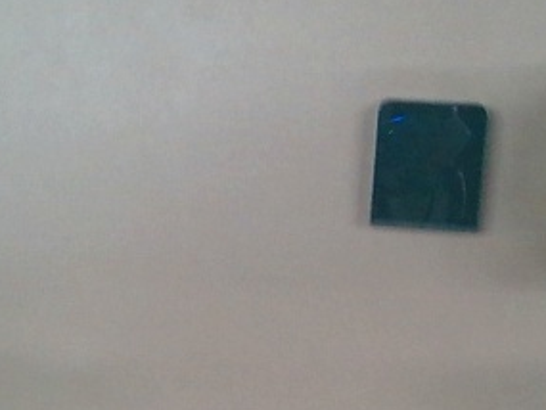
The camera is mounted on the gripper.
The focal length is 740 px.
the phone at (x=428, y=163) width, estimated (cm): 7.6
the phone at (x=428, y=163) z-depth (cm): 49.3
